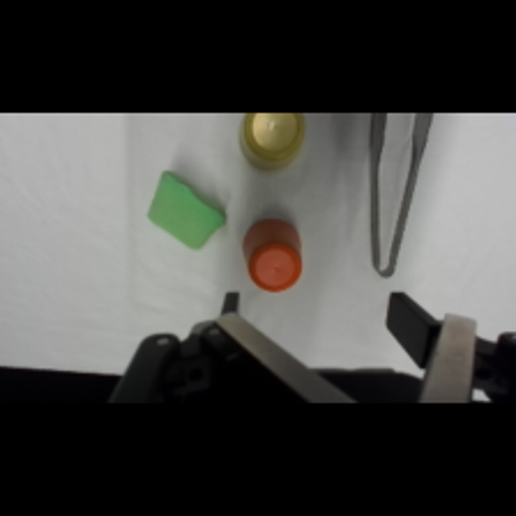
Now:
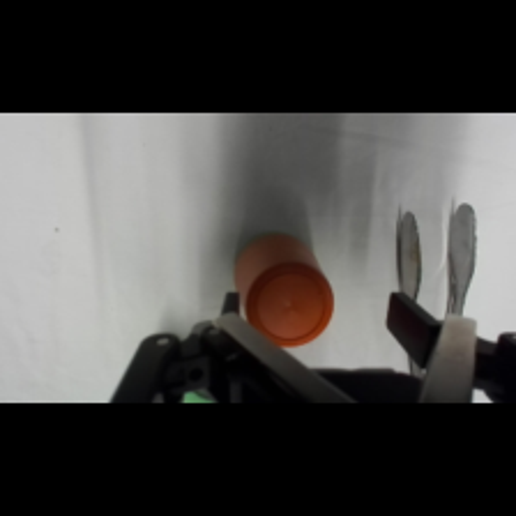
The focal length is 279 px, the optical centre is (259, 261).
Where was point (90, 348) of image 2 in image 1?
[114, 181]
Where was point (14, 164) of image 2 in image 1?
out of view
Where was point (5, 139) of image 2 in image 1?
out of view
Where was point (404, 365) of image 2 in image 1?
[366, 225]
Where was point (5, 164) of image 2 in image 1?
out of view
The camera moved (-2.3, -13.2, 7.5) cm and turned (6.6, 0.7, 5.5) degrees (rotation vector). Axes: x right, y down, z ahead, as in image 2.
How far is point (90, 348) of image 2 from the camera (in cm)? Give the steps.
In image 1: (114, 181)
Lens distortion: small
With the camera's turn undone = (114, 181) rotated by (-6.6, -0.7, -5.5) degrees = (108, 228)
Disparity in y = 228 − 348 = -120 px
Pixels from centre = 228 − 261 = -33 px
Depth = (focal length × move down − pixels from centre × move ahead) / disparity = (279 × (-13.2) − (-33) × 7.5) / (-120) = (-3682.8 − (-247.5)) / (-120) = -3435.3 / (-120) = 28.6 cm
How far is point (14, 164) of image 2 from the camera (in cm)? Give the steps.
In image 1: out of view, so can't triangulate
Depth by eye ≈ 24.9 cm
